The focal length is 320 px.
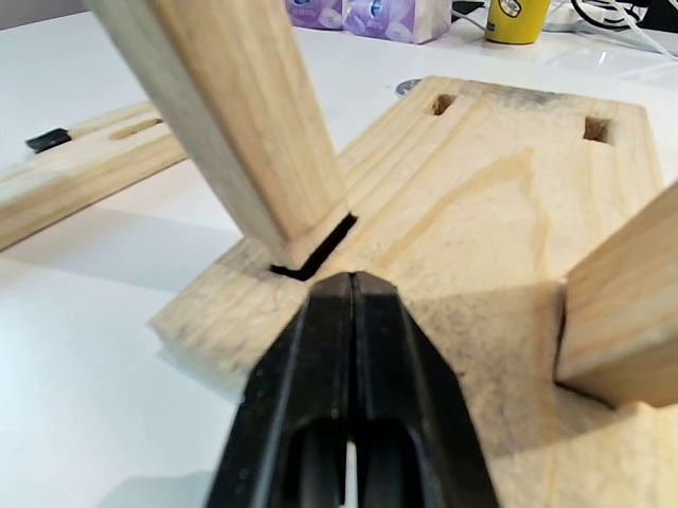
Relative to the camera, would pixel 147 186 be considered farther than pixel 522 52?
No

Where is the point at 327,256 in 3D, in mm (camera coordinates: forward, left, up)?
(116, 5, 5)

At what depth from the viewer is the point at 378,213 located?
131mm

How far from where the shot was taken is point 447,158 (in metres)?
0.157

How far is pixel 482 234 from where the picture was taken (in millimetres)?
119

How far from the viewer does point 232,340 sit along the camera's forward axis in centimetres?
9.5

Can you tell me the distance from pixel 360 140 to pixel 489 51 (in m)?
0.366

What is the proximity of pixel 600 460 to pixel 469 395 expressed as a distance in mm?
29

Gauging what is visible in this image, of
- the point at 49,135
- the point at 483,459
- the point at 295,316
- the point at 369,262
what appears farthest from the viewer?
the point at 49,135

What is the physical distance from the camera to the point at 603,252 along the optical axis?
87 millimetres

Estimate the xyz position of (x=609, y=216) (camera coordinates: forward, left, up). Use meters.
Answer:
(0.125, -0.104, 0.021)

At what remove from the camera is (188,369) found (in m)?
0.110

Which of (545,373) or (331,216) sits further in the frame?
(331,216)

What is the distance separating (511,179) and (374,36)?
16.39 inches

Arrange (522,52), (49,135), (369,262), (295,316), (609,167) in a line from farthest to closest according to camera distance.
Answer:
(522,52) > (49,135) > (609,167) > (369,262) > (295,316)

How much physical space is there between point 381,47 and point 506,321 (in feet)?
1.454

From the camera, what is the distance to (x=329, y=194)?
0.113 metres

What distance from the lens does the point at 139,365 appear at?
0.113 meters

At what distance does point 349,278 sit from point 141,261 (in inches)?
4.50

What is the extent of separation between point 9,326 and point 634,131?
1.035 feet

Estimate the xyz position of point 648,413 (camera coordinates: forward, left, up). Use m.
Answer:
(0.075, -0.073, -0.034)

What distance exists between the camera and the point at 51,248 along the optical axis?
159 mm

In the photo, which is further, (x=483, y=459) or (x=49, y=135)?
(x=49, y=135)
